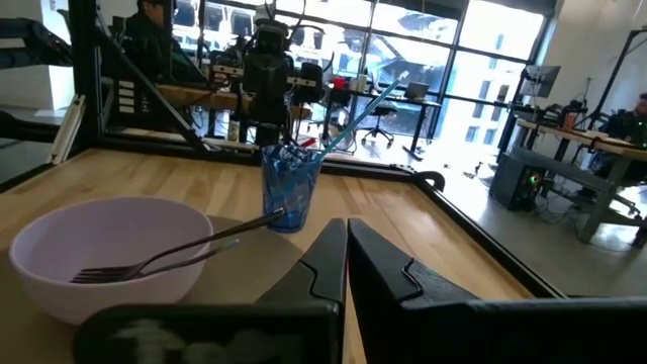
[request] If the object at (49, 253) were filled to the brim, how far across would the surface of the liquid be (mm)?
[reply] 142
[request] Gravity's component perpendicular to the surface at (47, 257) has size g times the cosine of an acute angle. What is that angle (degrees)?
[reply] 70
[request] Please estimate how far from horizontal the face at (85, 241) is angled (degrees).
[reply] 67
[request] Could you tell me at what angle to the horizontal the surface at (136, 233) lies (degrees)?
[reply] 62
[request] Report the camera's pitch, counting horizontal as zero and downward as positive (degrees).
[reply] 20
